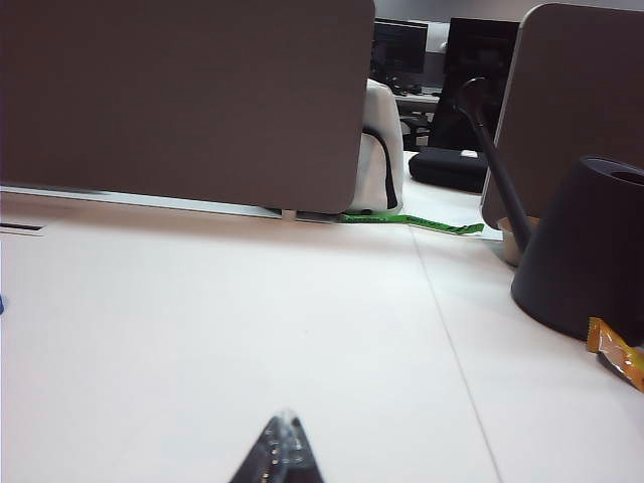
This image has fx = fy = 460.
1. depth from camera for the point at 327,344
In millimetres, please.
430 mm
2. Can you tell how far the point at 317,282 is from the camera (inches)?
21.5 in
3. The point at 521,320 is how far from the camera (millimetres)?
505 mm
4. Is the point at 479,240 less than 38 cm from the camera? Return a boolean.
false
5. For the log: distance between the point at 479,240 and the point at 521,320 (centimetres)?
24.1 cm
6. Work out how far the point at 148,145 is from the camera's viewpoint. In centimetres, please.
69.5 cm
